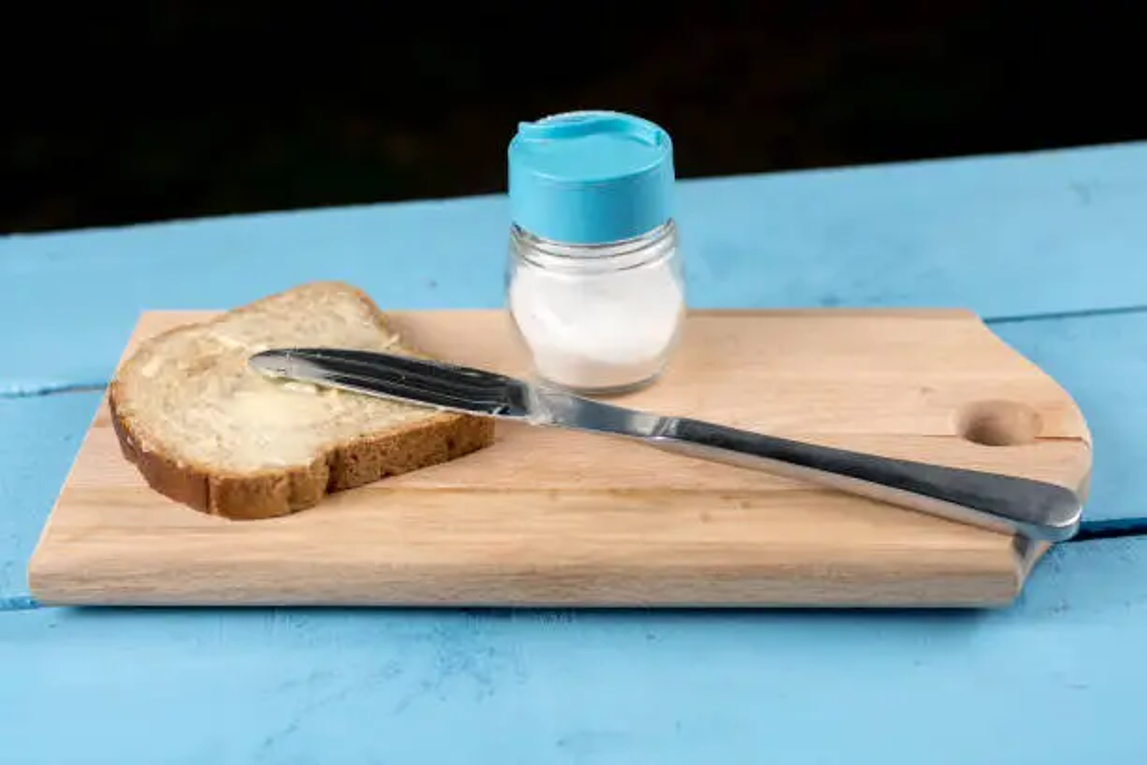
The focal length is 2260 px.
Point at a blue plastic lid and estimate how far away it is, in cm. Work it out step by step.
Position in the image: (591, 177)
Endpoints: (510, 179), (673, 177)
Size in the image = sqrt((673 - 510)**2 + (179 - 177)**2) = 163 px
Actual size ~ 4.3 cm
Depth = focal length * actual size / size in the image = 2260 * 4.3 / 163 = 59.6 cm
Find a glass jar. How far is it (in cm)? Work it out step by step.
Position in the image: (593, 252)
Endpoints: (585, 113), (604, 390)
Size in the image = sqrt((604 - 585)**2 + (390 - 113)**2) = 278 px
Actual size ~ 7.4 cm
Depth = focal length * actual size / size in the image = 2260 * 7.4 / 278 = 60.2 cm
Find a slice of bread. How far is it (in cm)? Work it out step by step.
Position in the image: (274, 420)
Endpoints: (113, 409), (491, 424)
Size in the image = sqrt((491 - 113)**2 + (424 - 409)**2) = 378 px
Actual size ~ 9.9 cm
Depth = focal length * actual size / size in the image = 2260 * 9.9 / 378 = 59.2 cm
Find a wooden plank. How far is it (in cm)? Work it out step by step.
Position in the image: (617, 492)
Endpoints: (32, 567), (1082, 432)
Size in the image = sqrt((1082 - 32)**2 + (567 - 432)**2) = 1059 px
Actual size ~ 26.7 cm
Depth = focal length * actual size / size in the image = 2260 * 26.7 / 1059 = 57.0 cm
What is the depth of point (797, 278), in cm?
72.4
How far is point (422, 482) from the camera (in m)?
0.583
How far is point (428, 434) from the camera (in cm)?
58.6
